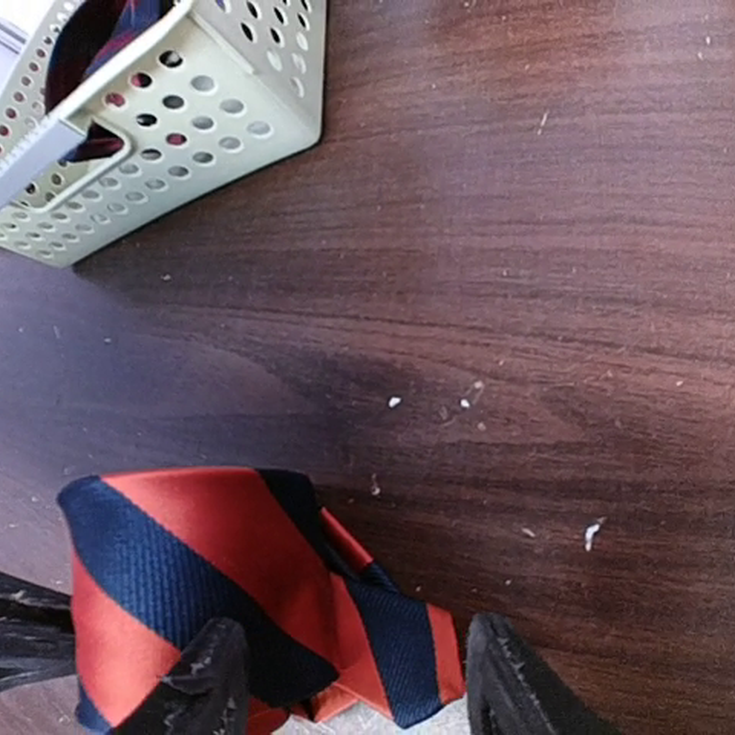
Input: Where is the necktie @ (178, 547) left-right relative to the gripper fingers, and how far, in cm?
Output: Left 3.5cm.
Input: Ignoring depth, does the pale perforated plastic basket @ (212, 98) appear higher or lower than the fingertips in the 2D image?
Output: Higher.
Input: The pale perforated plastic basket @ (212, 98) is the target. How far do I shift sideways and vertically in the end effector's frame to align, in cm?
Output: Left 4.9cm and up 10.8cm.
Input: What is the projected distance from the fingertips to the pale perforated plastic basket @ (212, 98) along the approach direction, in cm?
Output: Around 12.1cm.
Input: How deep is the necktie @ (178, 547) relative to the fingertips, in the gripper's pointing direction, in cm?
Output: Around 0.9cm.
